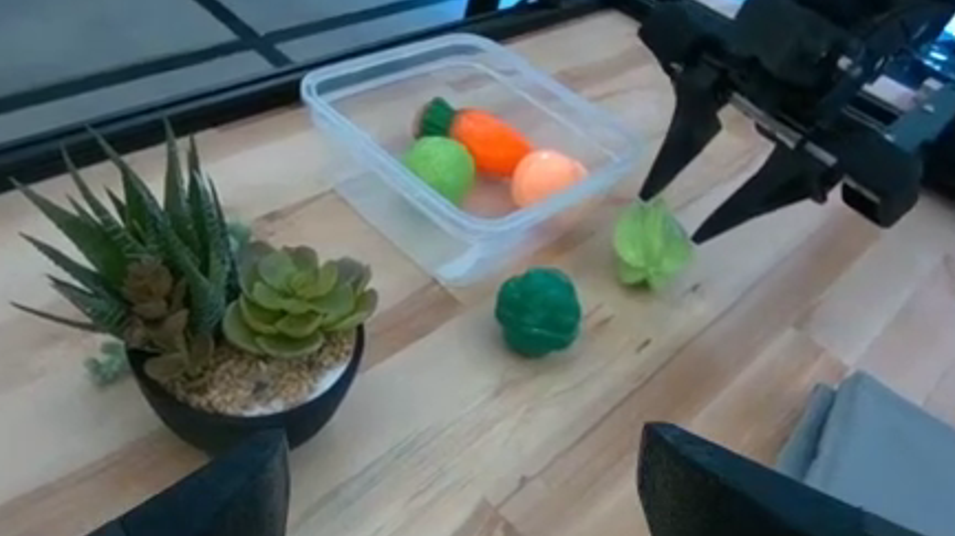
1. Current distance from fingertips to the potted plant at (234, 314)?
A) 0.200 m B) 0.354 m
A
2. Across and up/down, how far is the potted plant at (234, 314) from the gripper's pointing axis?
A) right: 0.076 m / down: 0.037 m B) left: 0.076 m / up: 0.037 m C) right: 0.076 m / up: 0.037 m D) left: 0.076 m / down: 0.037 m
D
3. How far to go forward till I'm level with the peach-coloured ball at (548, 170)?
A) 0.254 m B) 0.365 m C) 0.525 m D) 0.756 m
B
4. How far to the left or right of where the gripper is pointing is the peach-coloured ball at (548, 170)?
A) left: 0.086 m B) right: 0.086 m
B
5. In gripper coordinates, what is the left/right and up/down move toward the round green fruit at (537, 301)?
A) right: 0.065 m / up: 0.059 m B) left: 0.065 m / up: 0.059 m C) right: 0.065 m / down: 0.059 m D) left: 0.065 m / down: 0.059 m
C
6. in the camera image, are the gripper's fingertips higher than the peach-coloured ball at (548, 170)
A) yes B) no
B
